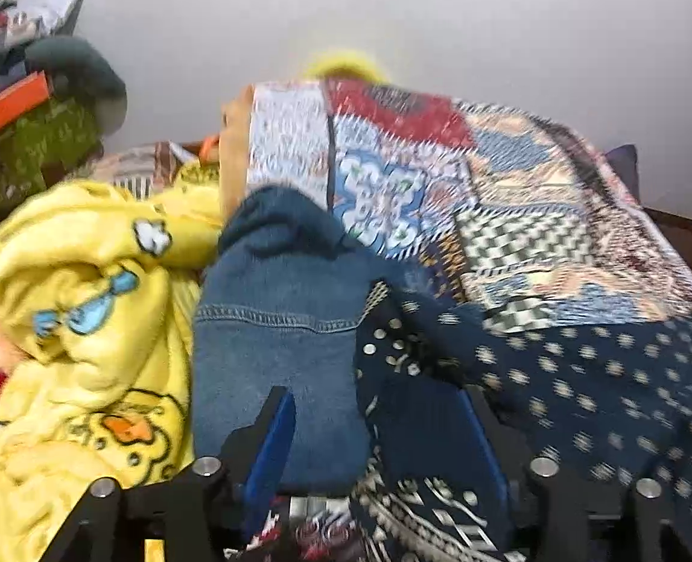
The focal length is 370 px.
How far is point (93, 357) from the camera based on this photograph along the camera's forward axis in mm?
223

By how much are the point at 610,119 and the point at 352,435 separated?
1646 mm

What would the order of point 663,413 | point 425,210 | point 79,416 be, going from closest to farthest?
point 663,413 < point 79,416 < point 425,210

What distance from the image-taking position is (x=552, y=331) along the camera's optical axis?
9.80 inches

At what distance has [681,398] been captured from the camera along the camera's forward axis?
19.2cm

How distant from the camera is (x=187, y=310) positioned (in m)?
0.323

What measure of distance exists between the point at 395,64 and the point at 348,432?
4.036ft

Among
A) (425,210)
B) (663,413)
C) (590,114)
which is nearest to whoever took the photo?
(663,413)

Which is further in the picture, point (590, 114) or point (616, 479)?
point (590, 114)

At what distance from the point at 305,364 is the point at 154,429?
0.133m

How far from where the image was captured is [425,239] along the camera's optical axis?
0.431 m

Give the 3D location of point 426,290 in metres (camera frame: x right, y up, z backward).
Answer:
(0.081, -0.009, -0.366)

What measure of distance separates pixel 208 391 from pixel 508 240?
34.4 cm

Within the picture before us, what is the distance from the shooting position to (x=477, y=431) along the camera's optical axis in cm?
8.8

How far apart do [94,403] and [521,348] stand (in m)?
0.320

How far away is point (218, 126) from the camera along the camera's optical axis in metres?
1.261

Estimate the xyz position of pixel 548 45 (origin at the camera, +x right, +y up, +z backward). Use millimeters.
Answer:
(708, 878, -997)

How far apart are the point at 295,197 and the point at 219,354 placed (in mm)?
161

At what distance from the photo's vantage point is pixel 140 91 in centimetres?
111.9

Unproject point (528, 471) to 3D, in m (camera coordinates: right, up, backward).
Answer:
(0.040, -0.043, -0.068)

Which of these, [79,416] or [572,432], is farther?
[79,416]

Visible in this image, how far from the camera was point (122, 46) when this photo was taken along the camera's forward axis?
976mm

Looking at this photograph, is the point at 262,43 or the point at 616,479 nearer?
the point at 616,479
